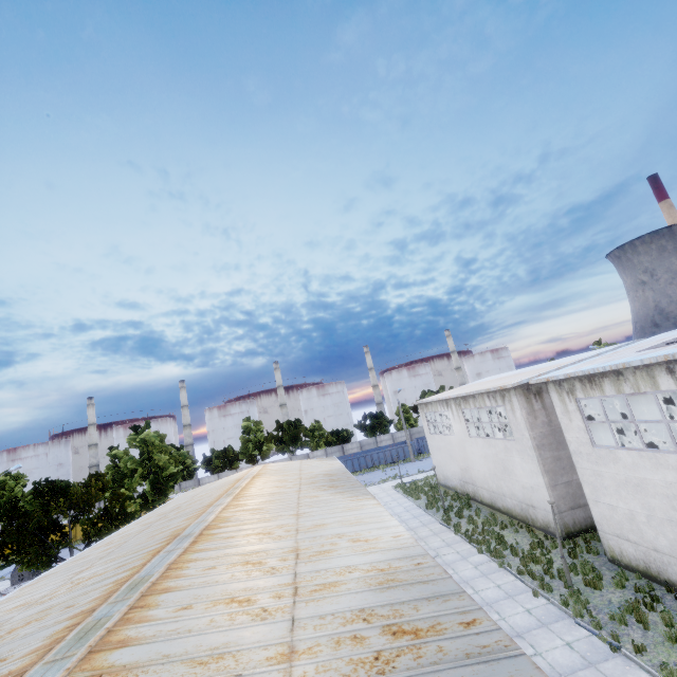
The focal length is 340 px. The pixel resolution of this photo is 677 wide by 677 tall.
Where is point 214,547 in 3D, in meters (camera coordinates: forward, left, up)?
(9.52, 3.50, -5.88)

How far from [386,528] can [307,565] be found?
291 centimetres

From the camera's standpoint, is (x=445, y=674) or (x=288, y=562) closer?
(x=445, y=674)

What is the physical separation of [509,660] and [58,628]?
795cm

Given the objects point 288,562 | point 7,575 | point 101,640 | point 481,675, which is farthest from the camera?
point 7,575

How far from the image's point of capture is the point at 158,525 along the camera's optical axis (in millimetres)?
15266

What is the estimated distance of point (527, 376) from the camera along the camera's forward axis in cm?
1992

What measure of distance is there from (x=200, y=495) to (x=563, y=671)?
63.3 feet

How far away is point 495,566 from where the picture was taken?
16.2 meters

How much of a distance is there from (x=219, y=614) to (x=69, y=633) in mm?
2732

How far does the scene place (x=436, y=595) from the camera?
5949mm

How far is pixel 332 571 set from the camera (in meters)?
7.26

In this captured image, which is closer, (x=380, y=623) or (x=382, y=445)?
(x=380, y=623)

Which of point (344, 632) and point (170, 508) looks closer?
point (344, 632)

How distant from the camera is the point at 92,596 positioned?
784 cm

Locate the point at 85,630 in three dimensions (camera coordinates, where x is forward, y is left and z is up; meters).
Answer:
(5.96, 4.46, -5.15)

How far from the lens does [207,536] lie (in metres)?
10.5

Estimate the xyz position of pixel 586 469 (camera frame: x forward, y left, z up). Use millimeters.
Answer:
(14820, -10861, -5720)

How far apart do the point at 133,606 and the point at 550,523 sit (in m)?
19.4

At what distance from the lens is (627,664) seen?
31.5 feet

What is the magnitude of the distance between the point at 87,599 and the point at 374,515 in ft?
25.3

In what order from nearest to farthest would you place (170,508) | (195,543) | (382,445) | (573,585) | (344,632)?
1. (344,632)
2. (195,543)
3. (573,585)
4. (170,508)
5. (382,445)

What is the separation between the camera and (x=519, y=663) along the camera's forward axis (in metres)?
4.20
